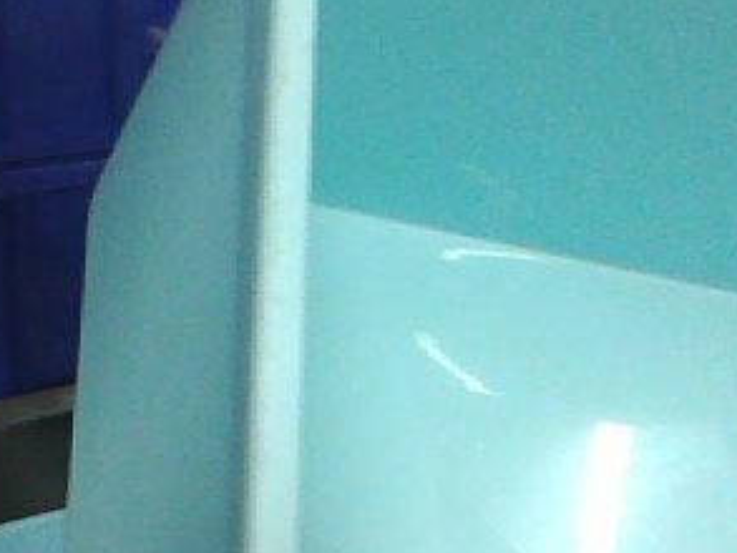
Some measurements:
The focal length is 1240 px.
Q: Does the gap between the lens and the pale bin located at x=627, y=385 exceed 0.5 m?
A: no
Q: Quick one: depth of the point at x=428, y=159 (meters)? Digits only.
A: 0.220
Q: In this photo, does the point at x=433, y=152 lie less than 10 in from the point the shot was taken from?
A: yes
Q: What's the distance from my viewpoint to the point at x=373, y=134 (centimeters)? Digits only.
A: 21.2
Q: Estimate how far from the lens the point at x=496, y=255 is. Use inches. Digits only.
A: 9.6
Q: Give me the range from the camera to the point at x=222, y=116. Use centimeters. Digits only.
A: 15.1
